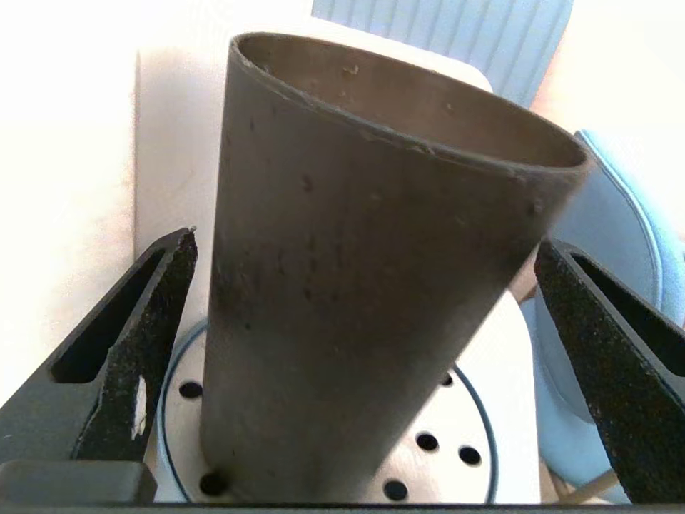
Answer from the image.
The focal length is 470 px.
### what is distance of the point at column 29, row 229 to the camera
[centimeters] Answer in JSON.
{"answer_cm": 10.4}

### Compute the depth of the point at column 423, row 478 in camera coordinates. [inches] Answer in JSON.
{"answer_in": 6.5}

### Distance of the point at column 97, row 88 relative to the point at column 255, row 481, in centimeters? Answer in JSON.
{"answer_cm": 12.3}

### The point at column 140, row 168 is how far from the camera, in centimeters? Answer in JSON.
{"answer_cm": 11.1}

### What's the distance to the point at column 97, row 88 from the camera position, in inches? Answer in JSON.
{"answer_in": 3.8}

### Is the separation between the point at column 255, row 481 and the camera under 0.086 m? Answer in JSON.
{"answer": false}

